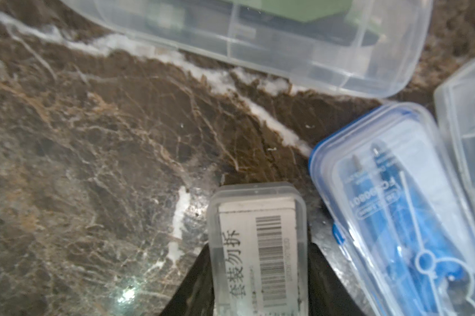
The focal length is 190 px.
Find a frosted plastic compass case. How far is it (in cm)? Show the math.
Location: (384, 177)
Endpoints: (343, 250), (465, 201)
Size in pixels = √((465 - 343)² + (250 - 201)²) = 131 px
Actual size ≈ 5.4 cm
Depth = focal length · actual size / size in pixels = 190 · 5.4 / 131 = 7.8 cm
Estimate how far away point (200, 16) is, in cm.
6.6
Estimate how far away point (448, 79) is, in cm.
7.8
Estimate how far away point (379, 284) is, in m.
0.08
